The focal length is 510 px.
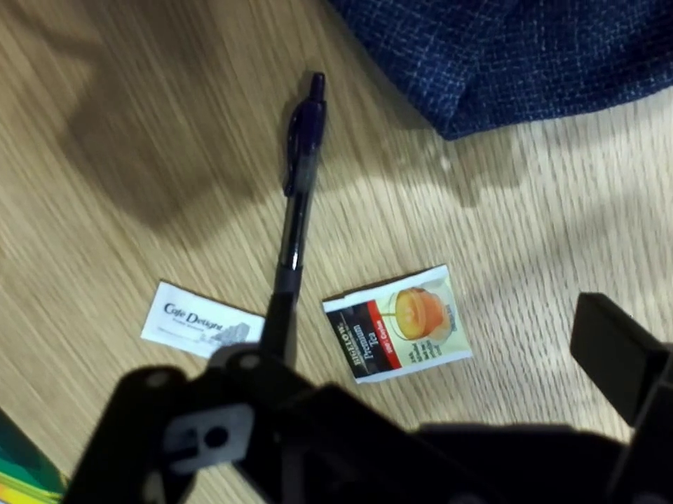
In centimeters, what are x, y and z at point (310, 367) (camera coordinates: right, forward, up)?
(-1.4, 27.9, -6.3)

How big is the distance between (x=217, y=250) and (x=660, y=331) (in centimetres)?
22.8

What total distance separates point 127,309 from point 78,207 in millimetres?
57

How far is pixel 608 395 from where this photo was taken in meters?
0.14

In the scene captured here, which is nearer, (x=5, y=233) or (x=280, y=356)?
(x=280, y=356)

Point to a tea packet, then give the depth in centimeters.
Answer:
[399,323], 26.0 centimeters

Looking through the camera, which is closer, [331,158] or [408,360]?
[331,158]

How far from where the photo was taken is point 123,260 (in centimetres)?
25.2

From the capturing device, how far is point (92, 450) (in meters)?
0.09

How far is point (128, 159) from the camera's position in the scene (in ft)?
0.75

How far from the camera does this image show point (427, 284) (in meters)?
0.25

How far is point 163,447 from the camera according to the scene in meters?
0.09

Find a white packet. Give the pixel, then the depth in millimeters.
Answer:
[195,321], 264 millimeters

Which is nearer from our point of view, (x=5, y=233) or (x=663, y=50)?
(x=663, y=50)

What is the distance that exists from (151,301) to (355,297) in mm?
103

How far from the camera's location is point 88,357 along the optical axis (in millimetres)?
278

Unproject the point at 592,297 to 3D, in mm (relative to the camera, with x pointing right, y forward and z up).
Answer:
(75, 152, -13)

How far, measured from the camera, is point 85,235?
0.808 ft

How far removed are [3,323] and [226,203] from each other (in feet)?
0.46
